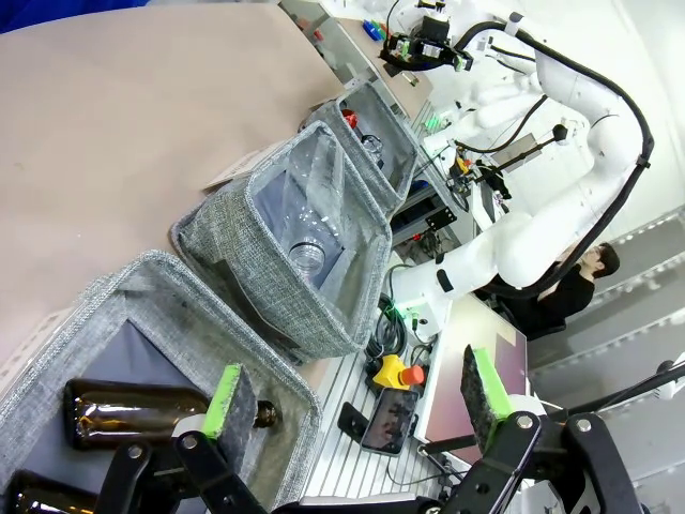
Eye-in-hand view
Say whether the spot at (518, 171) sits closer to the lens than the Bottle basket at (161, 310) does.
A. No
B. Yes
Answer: A
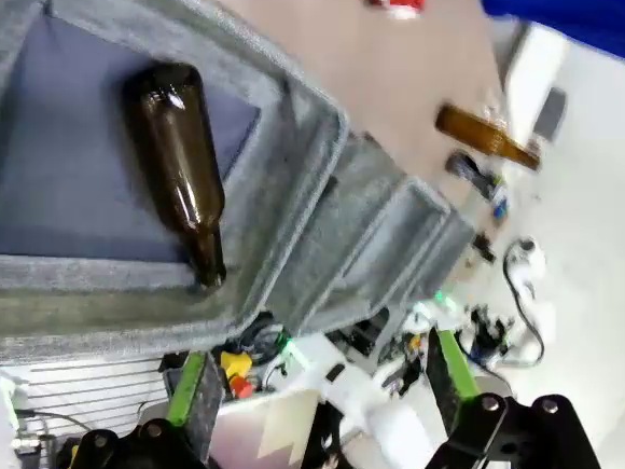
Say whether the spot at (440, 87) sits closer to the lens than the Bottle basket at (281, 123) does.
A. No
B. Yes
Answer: A
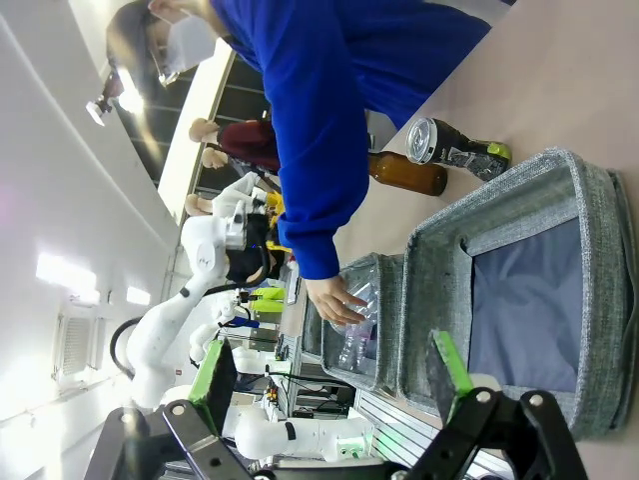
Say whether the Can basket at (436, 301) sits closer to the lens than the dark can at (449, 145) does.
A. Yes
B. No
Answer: B
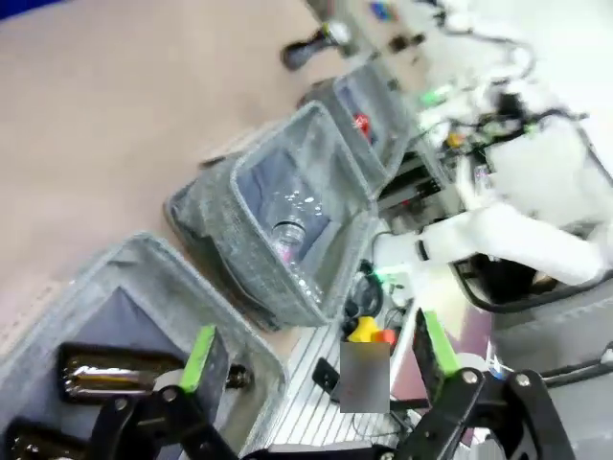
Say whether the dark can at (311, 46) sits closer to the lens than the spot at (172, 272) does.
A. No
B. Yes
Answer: A
